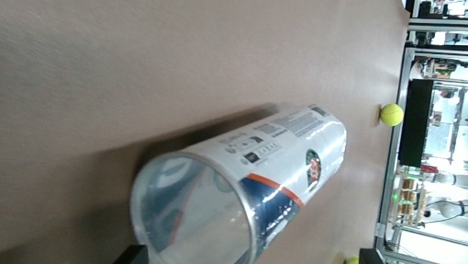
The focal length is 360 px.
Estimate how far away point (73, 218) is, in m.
0.163
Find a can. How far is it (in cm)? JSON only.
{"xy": [283, 157], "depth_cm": 22.2}
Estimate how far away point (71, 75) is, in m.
0.152
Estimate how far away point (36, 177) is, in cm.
14.4
